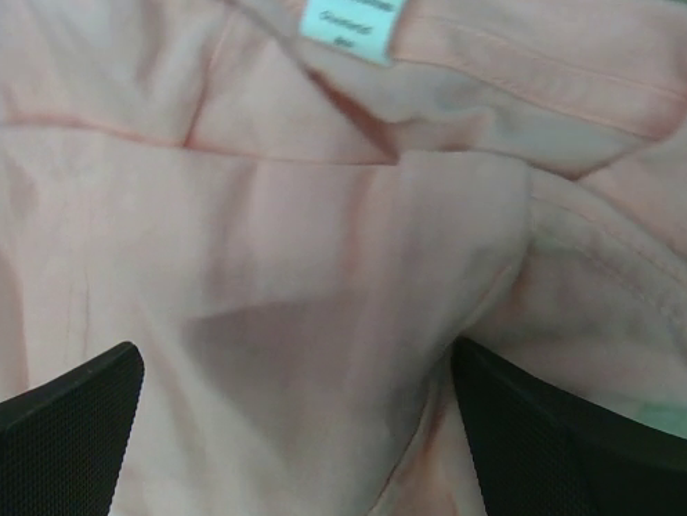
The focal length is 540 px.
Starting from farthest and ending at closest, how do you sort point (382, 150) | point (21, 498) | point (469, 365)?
point (382, 150) → point (469, 365) → point (21, 498)

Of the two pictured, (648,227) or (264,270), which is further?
(264,270)

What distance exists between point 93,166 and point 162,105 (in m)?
0.032

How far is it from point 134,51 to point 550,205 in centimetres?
12.5

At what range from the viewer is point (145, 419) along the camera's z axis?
0.173 metres

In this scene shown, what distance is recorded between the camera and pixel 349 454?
153mm

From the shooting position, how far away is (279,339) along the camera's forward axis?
158mm

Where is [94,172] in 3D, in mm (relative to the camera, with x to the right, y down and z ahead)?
(-80, -27, 171)

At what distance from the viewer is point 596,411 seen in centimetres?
9.5

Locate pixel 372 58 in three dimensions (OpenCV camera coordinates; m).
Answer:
(0.007, -0.051, 0.142)

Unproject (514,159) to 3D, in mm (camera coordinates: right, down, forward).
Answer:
(43, -24, 139)

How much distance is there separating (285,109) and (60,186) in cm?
8.0

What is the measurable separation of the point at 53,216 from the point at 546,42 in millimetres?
155

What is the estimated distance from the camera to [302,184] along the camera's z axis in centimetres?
15.6

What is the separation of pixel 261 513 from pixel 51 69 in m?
0.154

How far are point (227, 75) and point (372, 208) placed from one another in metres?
0.059

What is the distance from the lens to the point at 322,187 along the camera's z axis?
0.154 meters

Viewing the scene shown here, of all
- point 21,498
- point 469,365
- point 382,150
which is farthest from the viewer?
point 382,150

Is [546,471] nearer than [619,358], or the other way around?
[546,471]

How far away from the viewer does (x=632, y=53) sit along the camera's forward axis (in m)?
0.130

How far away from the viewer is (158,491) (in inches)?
6.84

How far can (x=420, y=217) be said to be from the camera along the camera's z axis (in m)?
0.143

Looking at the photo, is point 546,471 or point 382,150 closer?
point 546,471
